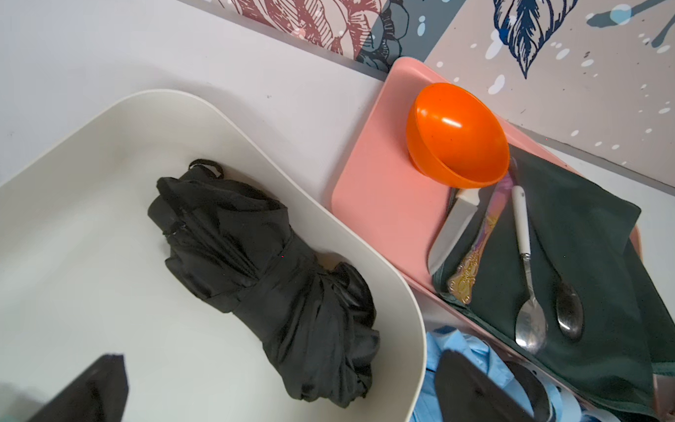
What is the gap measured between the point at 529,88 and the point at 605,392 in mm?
350

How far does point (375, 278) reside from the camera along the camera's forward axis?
24.7 cm

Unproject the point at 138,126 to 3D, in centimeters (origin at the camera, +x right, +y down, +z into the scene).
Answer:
(-15.0, -5.9, 22.3)

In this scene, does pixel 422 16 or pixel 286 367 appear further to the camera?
pixel 422 16

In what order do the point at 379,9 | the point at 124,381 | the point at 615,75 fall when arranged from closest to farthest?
the point at 124,381 < the point at 379,9 < the point at 615,75

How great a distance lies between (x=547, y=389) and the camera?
290 millimetres

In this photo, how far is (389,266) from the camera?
0.782 feet

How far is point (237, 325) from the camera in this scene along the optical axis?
0.25 meters

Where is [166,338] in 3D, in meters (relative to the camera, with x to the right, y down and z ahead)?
(-0.122, 0.085, 0.226)

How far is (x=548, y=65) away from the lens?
481mm

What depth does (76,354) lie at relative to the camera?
0.654 ft

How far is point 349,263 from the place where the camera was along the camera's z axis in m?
0.25

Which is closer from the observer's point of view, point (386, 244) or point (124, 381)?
point (124, 381)

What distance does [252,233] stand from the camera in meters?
0.21

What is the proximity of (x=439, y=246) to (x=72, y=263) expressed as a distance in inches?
12.70

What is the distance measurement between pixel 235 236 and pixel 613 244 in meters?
0.47

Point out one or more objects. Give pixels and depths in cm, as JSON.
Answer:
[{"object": "boxed black umbrella", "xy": [264, 279], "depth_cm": 21.3}, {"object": "pink tray", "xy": [373, 192], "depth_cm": 35.2}, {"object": "storage box", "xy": [46, 248], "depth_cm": 20.7}]

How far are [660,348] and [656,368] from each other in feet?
0.06
